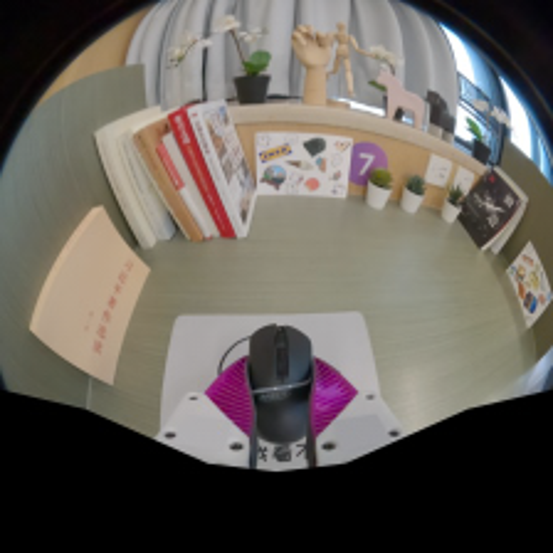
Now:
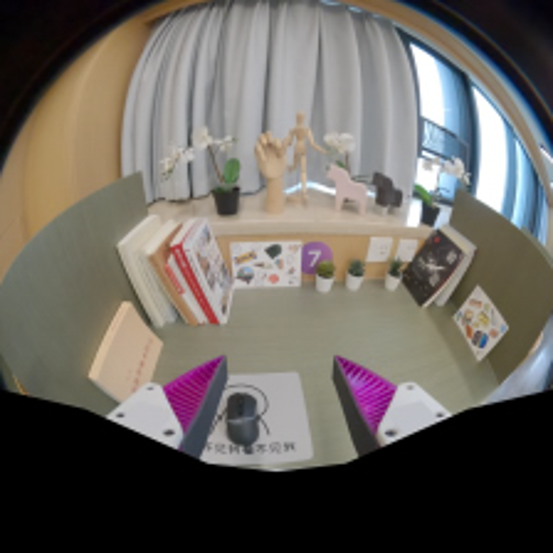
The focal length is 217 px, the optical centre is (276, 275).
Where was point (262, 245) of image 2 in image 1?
[300, 137]
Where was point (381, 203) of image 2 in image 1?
[436, 124]
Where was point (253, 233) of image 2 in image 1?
[287, 120]
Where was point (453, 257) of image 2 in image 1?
[510, 202]
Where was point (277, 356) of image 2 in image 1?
[328, 286]
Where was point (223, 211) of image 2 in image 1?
[247, 100]
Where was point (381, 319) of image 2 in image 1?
[447, 252]
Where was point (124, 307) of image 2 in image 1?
[92, 214]
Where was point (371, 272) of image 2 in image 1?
[428, 197]
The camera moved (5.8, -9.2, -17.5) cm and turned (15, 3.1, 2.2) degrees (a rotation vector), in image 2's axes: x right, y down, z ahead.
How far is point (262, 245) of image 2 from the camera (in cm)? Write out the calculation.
Same point in image 1: (300, 137)
Lens distortion: too large to triangulate
Estimated depth ≈ 61.8 cm
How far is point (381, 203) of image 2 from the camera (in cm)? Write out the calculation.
Same point in image 1: (436, 124)
Lens distortion: too large to triangulate
Estimated depth ≈ 64.7 cm
